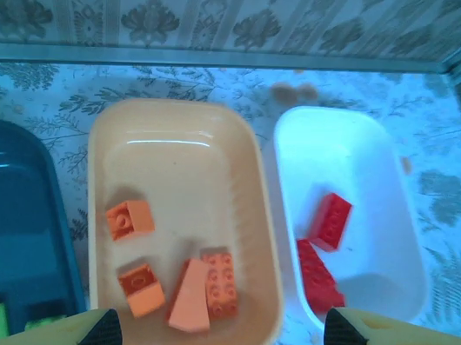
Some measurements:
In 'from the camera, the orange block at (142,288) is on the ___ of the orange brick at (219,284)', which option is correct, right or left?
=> left
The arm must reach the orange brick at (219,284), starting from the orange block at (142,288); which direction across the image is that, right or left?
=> right
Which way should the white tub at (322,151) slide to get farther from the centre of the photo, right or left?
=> right
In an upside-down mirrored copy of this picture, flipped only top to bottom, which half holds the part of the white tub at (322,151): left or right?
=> right
